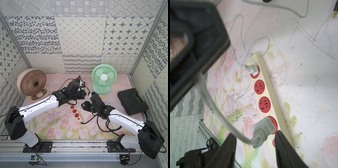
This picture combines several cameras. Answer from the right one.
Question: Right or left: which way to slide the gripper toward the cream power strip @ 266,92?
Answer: Right.

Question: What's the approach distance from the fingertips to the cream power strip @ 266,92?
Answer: 13.7 centimeters.

